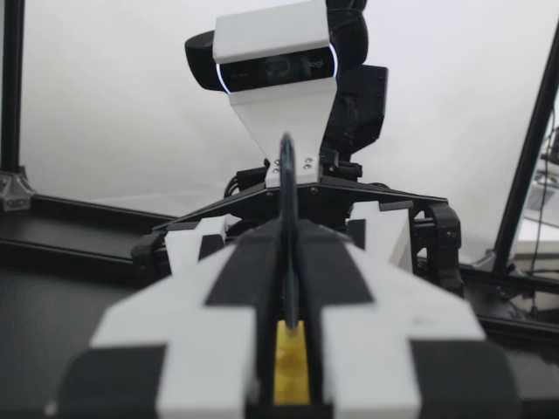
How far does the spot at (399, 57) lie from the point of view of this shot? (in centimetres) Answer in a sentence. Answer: The image puts the spot at (399, 57) at a depth of 79.4 centimeters.
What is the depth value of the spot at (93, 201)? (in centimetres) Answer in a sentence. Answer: The range from the camera to the spot at (93, 201) is 87.0 centimeters.
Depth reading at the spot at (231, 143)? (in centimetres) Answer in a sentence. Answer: The spot at (231, 143) is at a depth of 89.7 centimeters.
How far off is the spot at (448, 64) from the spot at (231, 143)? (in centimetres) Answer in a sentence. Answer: The Euclidean distance from the spot at (231, 143) to the spot at (448, 64) measures 35.2 centimeters.
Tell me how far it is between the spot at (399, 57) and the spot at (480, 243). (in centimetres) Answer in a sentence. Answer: distance from the spot at (399, 57) to the spot at (480, 243) is roughly 30.7 centimeters
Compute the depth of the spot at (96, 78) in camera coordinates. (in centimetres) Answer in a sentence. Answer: The camera depth at the spot at (96, 78) is 80.7 centimeters.
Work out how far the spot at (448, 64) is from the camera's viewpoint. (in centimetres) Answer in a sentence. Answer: The range from the camera to the spot at (448, 64) is 78.5 centimeters.
